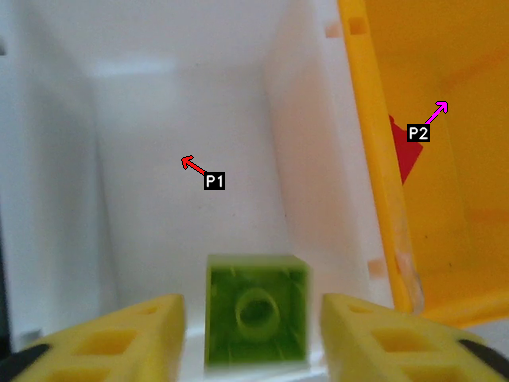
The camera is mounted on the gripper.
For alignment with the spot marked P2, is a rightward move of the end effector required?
Yes
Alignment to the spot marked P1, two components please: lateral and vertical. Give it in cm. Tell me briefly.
Approximately 3.8 cm left and 1.1 cm up.
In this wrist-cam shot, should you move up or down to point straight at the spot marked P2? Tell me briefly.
The gripper should go up.
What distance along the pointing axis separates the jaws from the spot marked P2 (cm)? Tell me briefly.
The spot marked P2 is 14.3 cm ahead.
